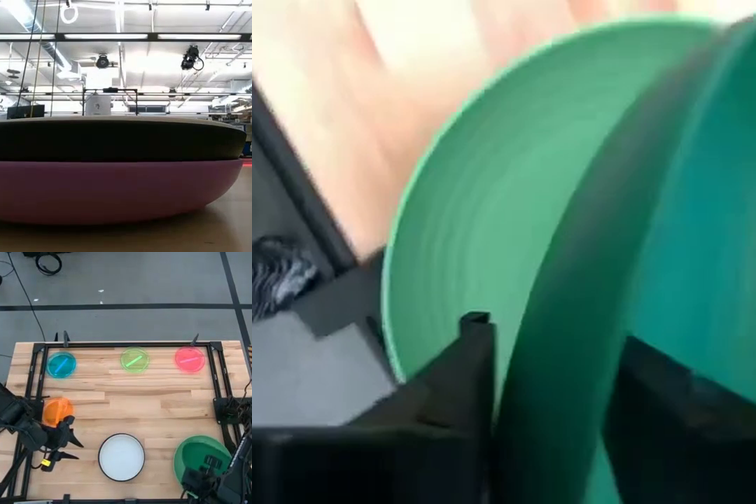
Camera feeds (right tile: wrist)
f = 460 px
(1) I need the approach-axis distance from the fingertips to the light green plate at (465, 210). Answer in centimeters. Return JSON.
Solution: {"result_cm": 11.9}
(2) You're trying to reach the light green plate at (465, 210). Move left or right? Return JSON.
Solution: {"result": "left"}
